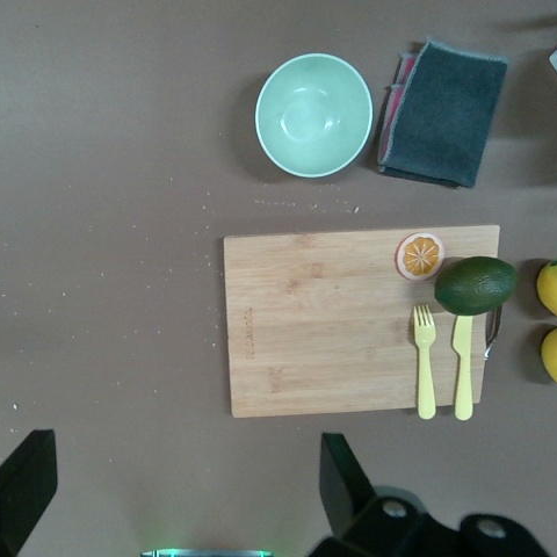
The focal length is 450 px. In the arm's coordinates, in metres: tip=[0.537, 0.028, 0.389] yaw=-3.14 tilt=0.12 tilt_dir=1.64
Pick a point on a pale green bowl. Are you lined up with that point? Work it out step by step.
Pale green bowl: at (313, 109)
Where the gripper would land: (207, 255)
Error right in the picture ≈ 0.120 m
Error up in the picture ≈ 0.164 m
Picture right, in the arm's axes = (cos(yaw), sin(yaw)) = (cos(-3.14), sin(-3.14)) = (-1.000, -0.002)
Picture up, in the arm's axes = (-sin(yaw), cos(yaw)) = (0.002, -1.000)
Move = error right × picture right + error up × picture up = 0.120 × (-1.000, -0.002) + 0.164 × (0.002, -1.000) = (-0.120, -0.164) m
Goal = tip + move = (0.537, 0.028) + (-0.120, -0.164) = (0.417, -0.136) m
Distance to move = √((-0.120)² + (-0.164)²) = 0.203 m
Lined up (within 0.02 m)? 0.203 ≥ 0.02, so no
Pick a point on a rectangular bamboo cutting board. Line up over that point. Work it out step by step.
Rectangular bamboo cutting board: at (320, 302)
Where the gripper would land: (207, 255)
Error right in the picture ≈ 0.137 m
Error up in the picture ≈ -0.058 m
Picture right, in the arm's axes = (cos(yaw), sin(yaw)) = (cos(-3.14), sin(-3.14)) = (-1.000, -0.002)
Picture up, in the arm's axes = (-sin(yaw), cos(yaw)) = (0.002, -1.000)
Move = error right × picture right + error up × picture up = 0.137 × (-1.000, -0.002) + (-0.058) × (0.002, -1.000) = (-0.137, 0.058) m
Goal = tip + move = (0.537, 0.028) + (-0.137, 0.058) = (0.400, 0.086) m
Distance to move = √((-0.137)² + 0.058²) = 0.149 m
Lined up before moving (within 0.02 m)? 0.149 ≥ 0.02, so no
